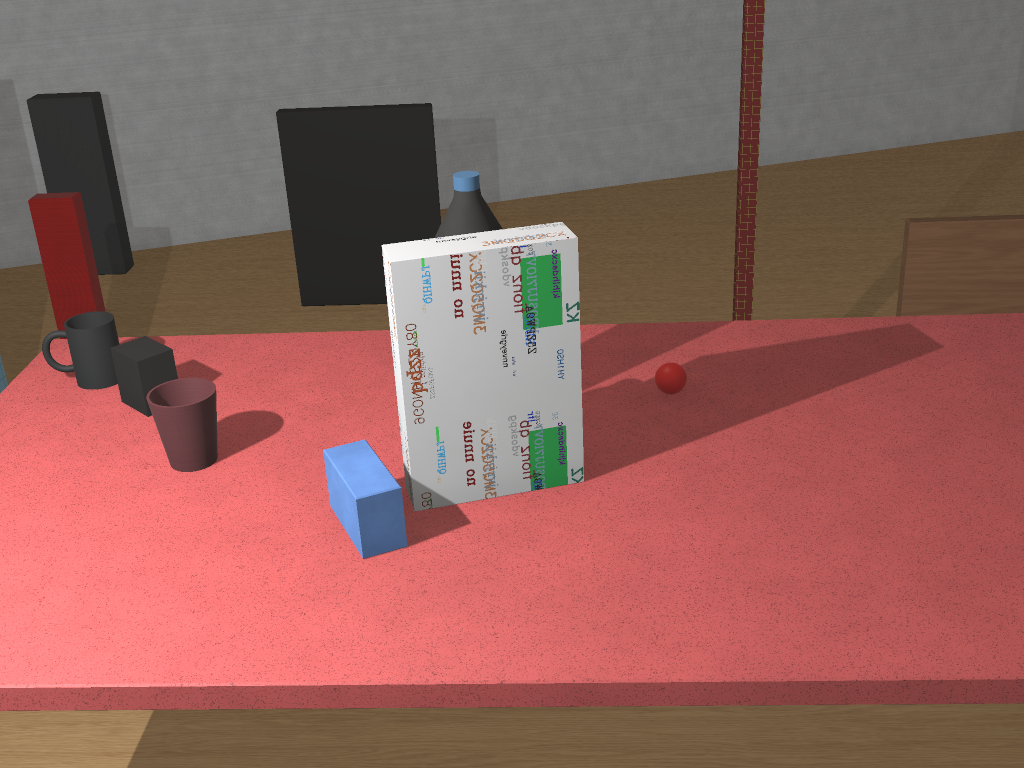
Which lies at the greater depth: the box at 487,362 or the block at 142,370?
the block
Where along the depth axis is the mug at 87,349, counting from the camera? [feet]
5.3 ft
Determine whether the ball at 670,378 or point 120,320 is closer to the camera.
the ball at 670,378
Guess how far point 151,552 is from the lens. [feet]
4.1 ft
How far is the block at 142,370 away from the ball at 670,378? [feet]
2.2 ft
